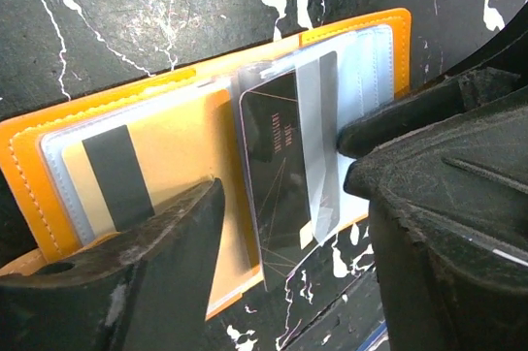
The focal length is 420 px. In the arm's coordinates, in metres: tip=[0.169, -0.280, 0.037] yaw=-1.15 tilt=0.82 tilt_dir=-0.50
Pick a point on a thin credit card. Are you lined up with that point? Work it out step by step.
Thin credit card: at (271, 124)
Spot straight below the gripper: (264, 175)
Error right in the picture ≈ 0.004 m
Error up in the picture ≈ 0.019 m
Picture right, in the arm's axes = (cos(yaw), sin(yaw)) = (cos(-1.15), sin(-1.15)) = (0.408, -0.913)
Picture up, in the arm's axes = (-sin(yaw), cos(yaw)) = (0.913, 0.408)
Move = error right × picture right + error up × picture up = 0.004 × (0.408, -0.913) + 0.019 × (0.913, 0.408) = (0.019, 0.004) m
New position = tip + move = (0.169, -0.280) + (0.019, 0.004) = (0.188, -0.276) m
Length of the move = √(0.019² + 0.004²) = 0.019 m
Lined up (within 0.02 m)? 0.019 < 0.02, so yes
